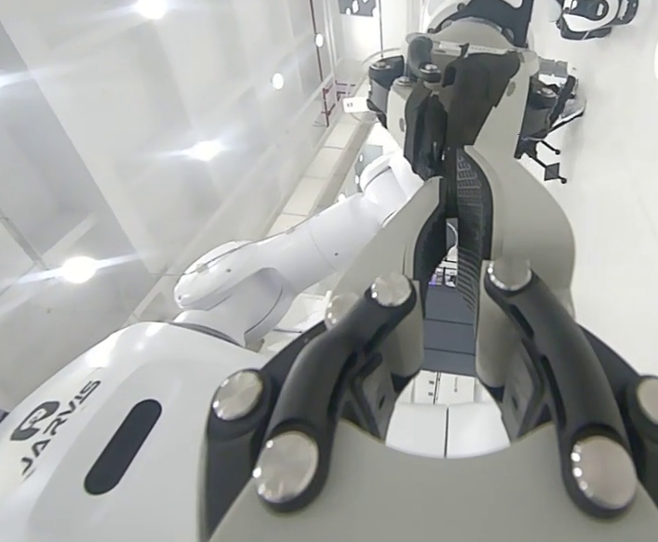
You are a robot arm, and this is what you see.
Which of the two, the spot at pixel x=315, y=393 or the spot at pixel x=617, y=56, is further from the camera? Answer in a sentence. The spot at pixel x=617, y=56 is further away.
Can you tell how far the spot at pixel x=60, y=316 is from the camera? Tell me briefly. Maybe 5.41 metres.
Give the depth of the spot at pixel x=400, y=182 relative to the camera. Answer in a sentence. It's 0.50 metres away.
